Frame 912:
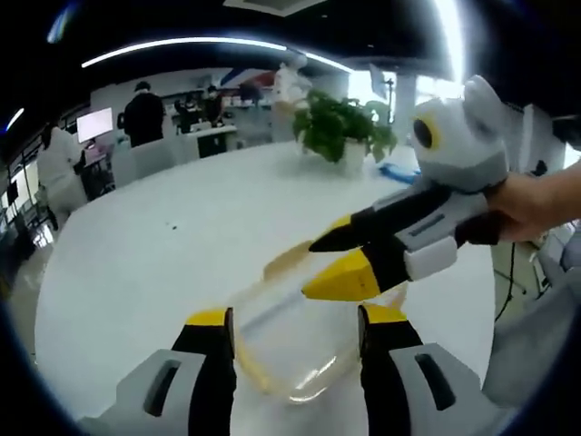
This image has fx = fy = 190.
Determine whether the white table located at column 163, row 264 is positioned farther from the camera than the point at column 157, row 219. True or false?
false
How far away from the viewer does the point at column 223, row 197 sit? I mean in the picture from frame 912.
0.477 metres
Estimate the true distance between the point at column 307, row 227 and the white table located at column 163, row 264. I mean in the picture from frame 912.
0.272 metres
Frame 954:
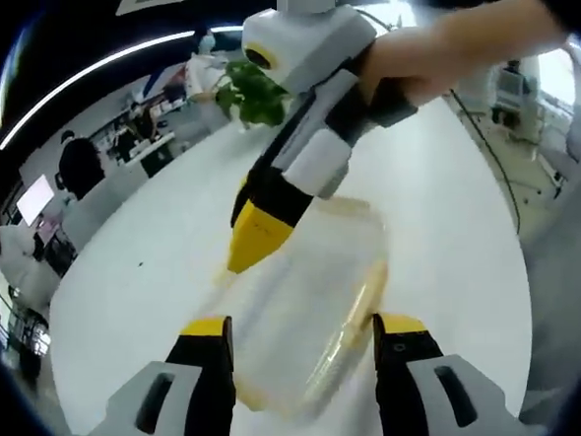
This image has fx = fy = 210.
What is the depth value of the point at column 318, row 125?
0.087 metres
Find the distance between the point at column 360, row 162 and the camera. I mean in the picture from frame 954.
0.373 metres
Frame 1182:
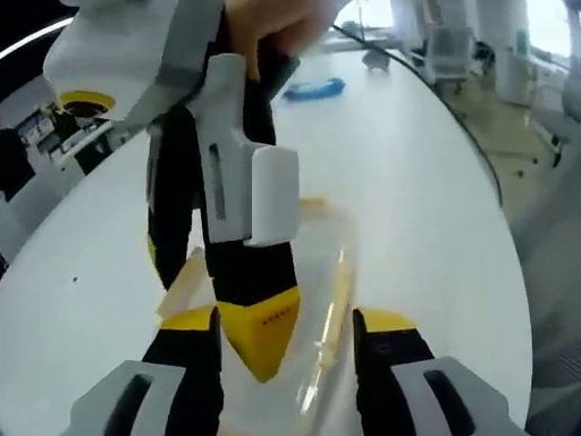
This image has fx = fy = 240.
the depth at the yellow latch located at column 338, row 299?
0.195 metres
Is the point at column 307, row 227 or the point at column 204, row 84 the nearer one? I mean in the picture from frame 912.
the point at column 307, row 227
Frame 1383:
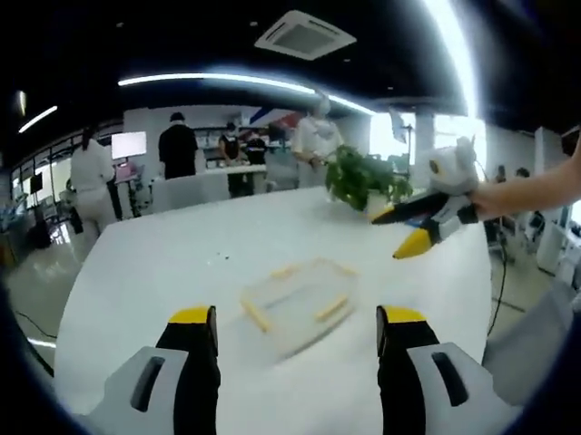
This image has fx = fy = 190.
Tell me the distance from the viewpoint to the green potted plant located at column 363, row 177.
0.658 metres
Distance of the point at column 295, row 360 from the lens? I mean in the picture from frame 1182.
0.164 metres
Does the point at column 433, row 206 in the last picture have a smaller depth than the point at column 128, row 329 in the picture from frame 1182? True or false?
false
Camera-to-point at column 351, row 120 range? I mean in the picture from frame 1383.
4.437 metres
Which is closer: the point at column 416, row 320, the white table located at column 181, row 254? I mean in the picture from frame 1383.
the point at column 416, row 320
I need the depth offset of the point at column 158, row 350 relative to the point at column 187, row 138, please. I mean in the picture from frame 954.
-1.341 metres
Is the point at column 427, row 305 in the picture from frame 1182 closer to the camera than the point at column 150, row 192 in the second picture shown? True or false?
true
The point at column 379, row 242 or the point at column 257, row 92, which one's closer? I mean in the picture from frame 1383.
the point at column 379, row 242
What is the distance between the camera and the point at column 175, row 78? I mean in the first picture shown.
2.395 metres
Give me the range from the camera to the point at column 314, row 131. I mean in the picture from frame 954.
0.088 metres
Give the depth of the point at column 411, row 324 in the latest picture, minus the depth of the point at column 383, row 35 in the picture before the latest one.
-2.497 metres
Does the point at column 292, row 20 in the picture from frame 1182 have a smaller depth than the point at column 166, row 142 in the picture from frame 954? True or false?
true
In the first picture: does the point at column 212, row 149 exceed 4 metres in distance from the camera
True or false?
false
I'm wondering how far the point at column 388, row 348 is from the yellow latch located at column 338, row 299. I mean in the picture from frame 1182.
0.125 metres
